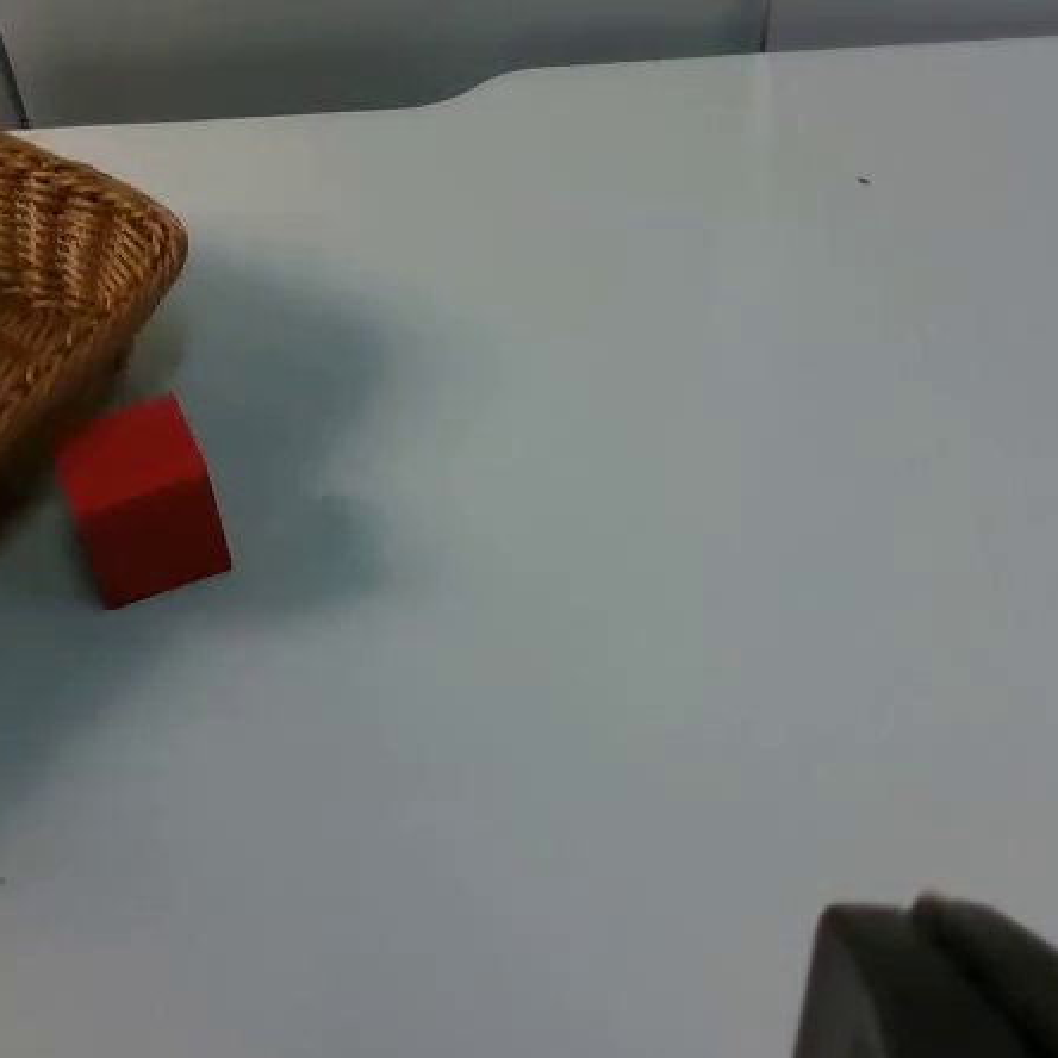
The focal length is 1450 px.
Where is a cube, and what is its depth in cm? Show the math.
Position in the image: (141, 503)
Opposite edges: (112, 413), (171, 590)
Size in pixels = sqrt((171 - 112)^2 + (590 - 413)^2) = 187 px
Actual size: about 6.6 cm
Depth = focal length * actual size / size in pixels = 1450 * 6.6 / 187 = 51.2 cm
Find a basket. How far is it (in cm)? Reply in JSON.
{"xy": [25, 170], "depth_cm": 59.4}
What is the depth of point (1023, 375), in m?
0.55
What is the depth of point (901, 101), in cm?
69.0
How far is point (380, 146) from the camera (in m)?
0.72
